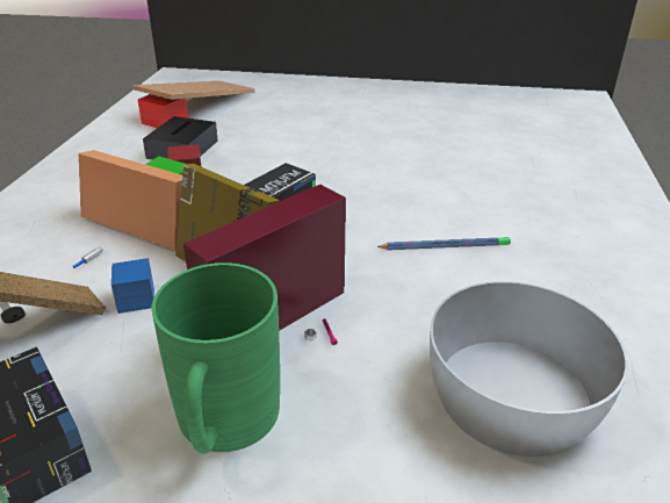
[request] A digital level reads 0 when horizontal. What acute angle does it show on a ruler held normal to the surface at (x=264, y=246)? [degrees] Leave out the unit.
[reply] 0
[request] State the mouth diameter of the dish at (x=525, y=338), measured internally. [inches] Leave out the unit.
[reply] 5
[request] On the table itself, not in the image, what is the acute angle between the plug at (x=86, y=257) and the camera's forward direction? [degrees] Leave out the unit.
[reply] 29
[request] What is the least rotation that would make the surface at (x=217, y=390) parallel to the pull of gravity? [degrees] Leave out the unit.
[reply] 1
